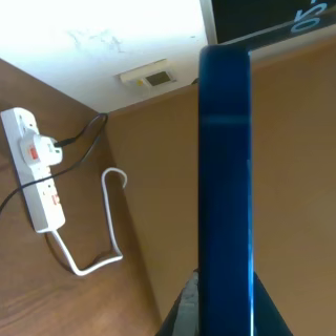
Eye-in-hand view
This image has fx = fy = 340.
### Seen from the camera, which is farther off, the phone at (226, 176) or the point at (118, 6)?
The point at (118, 6).

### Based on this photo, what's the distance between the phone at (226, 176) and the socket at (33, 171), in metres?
Just about 0.568 m.

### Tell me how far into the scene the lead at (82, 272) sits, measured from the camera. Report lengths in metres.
Its depth is about 0.664 m.

